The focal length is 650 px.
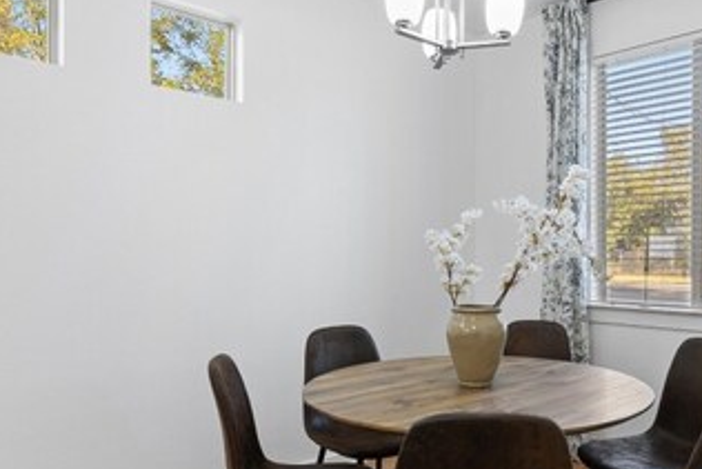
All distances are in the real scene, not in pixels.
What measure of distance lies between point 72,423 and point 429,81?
9.14ft

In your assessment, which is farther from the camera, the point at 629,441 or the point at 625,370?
the point at 625,370

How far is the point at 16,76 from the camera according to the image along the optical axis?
285cm

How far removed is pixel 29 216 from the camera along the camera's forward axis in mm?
2871

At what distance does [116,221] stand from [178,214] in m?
0.28

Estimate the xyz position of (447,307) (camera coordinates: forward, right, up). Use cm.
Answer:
(424, 66, -49)

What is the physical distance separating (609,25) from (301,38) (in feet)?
5.92

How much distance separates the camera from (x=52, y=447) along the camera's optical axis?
2.89m

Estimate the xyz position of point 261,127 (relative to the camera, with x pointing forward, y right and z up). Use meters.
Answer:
(3.53, -0.43, 0.55)

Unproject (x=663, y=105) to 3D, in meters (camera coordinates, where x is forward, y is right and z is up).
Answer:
(3.48, 1.78, 0.73)

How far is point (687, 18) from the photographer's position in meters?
3.32

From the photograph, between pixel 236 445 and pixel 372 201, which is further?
pixel 372 201

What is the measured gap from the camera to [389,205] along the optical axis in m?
4.02

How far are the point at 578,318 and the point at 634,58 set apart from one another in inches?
61.6

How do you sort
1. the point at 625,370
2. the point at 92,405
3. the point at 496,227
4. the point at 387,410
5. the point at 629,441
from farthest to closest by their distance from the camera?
the point at 496,227 > the point at 625,370 > the point at 92,405 > the point at 629,441 > the point at 387,410

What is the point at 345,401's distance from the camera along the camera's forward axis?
1978 mm

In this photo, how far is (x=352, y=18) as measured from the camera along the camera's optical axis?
391 centimetres

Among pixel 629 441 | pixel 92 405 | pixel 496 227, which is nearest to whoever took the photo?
pixel 629 441

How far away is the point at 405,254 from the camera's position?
4069 mm

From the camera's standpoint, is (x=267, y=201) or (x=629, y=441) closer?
(x=629, y=441)

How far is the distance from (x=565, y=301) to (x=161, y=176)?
230 cm

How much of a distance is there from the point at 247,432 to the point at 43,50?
6.39ft

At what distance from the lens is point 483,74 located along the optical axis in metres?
4.44
